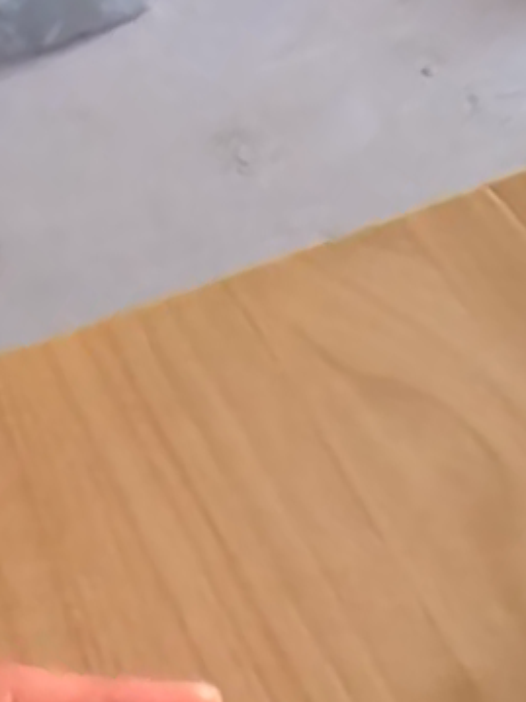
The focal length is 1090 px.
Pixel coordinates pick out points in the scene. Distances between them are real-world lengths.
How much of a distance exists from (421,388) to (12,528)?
12.9 cm

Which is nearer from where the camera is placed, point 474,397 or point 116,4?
point 474,397

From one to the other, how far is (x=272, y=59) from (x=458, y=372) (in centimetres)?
97.7

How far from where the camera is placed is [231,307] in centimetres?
35.0

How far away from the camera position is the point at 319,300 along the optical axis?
1.164 feet

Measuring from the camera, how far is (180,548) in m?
0.295

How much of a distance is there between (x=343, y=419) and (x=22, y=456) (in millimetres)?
95

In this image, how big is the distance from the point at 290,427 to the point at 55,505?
0.073 m

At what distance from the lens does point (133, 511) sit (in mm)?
302

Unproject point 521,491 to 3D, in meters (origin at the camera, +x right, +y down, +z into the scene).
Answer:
(0.071, 0.040, 0.317)

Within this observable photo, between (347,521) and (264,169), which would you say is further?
(264,169)

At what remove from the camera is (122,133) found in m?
1.185

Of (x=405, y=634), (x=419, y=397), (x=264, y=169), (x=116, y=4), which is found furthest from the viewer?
(x=116, y=4)

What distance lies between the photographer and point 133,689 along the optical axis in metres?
0.213

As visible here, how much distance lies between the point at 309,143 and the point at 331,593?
0.907 meters

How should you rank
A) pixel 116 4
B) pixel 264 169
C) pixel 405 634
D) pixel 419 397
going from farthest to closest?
pixel 116 4 → pixel 264 169 → pixel 419 397 → pixel 405 634

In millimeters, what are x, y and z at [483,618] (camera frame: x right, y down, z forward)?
(56, 69, 289)

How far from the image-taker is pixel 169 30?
50.10 inches

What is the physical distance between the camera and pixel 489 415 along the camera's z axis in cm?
33.1

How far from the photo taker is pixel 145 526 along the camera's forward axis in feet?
0.981

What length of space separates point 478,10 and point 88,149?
51.1 centimetres

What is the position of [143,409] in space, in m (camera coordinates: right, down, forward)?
(-0.036, 0.018, 0.325)
